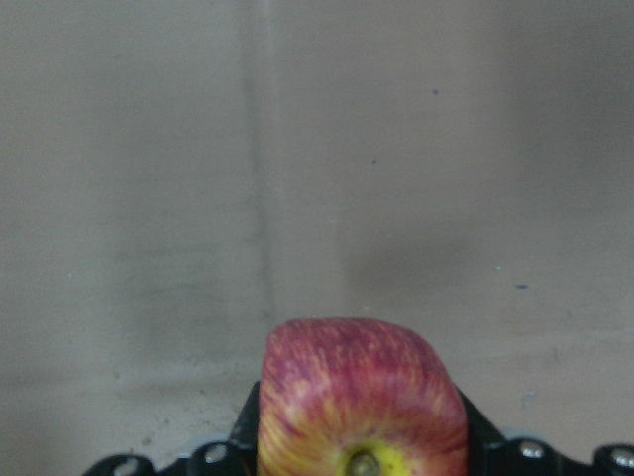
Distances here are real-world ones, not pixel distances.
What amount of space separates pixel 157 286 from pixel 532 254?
0.196 meters

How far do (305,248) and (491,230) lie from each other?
9.7cm

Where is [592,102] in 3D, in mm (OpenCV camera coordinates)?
(139, -68, 235)

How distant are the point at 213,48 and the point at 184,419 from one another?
19.5 cm

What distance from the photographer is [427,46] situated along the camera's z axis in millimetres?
235

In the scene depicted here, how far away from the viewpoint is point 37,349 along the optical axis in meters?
0.242

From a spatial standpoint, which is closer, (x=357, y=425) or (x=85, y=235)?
(x=357, y=425)

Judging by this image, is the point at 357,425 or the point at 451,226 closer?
the point at 357,425

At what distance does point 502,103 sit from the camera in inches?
9.26

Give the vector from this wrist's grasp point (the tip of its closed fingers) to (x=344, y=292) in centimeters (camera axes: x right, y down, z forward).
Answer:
(0.0, -3.0, 7.9)

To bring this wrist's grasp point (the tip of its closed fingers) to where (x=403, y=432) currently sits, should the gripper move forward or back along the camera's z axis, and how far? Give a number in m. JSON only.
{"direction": "back", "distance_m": 0.043}

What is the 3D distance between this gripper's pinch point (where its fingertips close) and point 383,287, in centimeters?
8.8

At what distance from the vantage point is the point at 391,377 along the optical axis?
0.391 ft

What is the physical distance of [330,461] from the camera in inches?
4.53

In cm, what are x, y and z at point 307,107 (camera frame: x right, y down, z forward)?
(-0.8, -6.6, 23.6)

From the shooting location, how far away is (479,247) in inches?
9.35

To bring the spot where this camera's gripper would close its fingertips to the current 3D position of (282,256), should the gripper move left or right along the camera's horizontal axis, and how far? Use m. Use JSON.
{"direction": "left", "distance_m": 0.032}

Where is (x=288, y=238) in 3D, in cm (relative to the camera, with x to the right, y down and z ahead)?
(-1.8, 0.2, 23.9)

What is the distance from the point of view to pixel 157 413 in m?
0.242

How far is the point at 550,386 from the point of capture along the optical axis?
23.9 centimetres

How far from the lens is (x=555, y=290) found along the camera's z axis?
9.36 inches

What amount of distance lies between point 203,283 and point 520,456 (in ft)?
0.570

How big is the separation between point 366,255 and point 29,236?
0.581 feet

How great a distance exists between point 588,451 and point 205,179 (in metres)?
0.247
